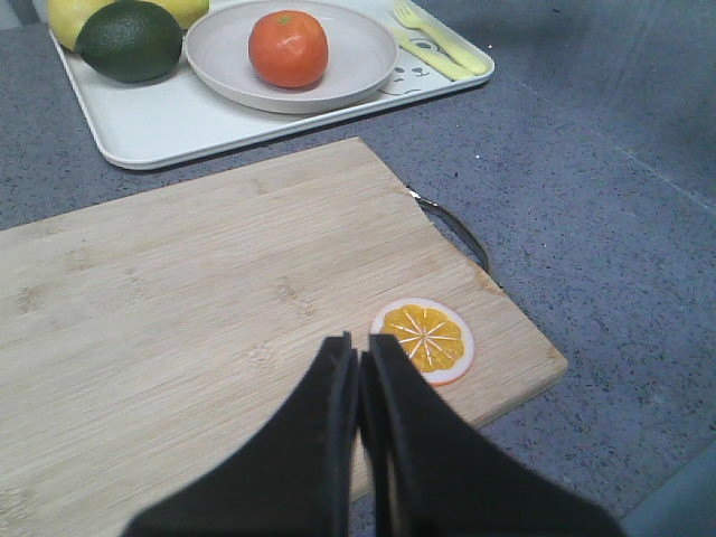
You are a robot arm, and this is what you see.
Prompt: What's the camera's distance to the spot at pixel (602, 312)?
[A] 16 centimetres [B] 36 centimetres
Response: [B]

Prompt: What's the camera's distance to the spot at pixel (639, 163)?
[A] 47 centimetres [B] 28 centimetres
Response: [A]

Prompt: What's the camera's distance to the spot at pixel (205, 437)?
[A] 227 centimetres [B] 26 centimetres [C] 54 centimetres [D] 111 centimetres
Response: [B]

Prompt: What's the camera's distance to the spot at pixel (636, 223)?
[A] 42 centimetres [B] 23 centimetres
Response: [A]

